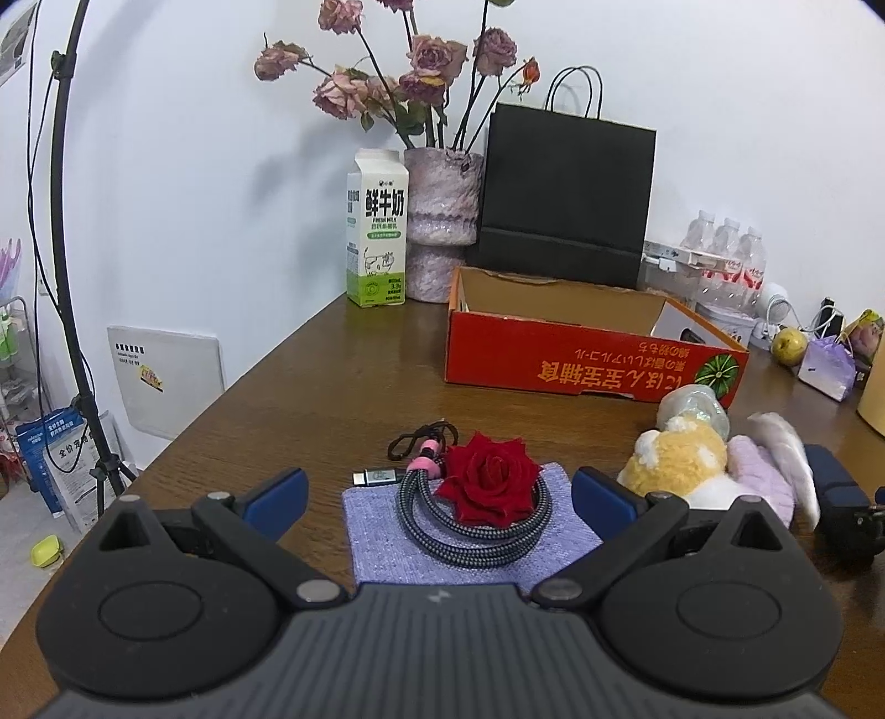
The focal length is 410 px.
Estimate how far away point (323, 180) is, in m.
0.68
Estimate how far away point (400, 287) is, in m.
0.61
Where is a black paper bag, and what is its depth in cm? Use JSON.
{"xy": [567, 188], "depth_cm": 54.9}
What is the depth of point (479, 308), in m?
0.58
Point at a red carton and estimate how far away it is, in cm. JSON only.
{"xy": [518, 333], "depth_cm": 35.9}
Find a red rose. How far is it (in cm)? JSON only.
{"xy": [490, 478], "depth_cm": 21.4}
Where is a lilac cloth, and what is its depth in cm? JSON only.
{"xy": [385, 552], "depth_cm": 19.6}
